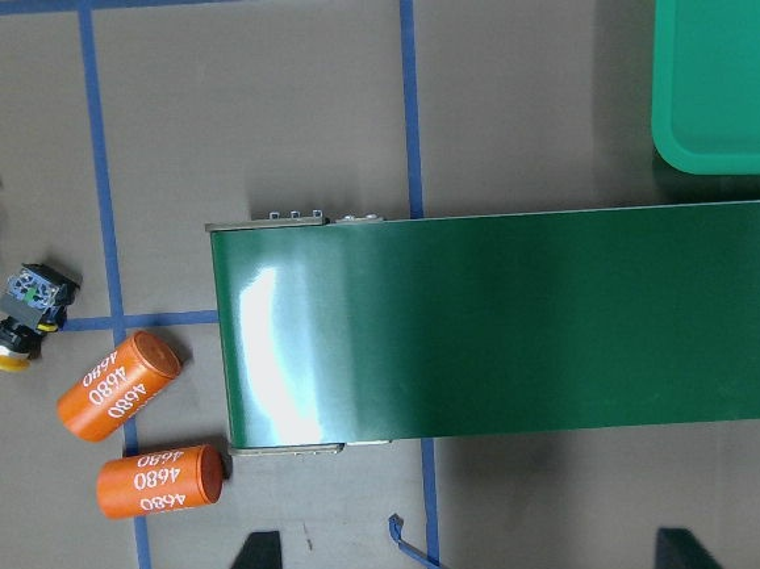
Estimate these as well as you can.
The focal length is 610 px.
width of the orange cylinder at <141, 367> in scene: 4.3 cm.
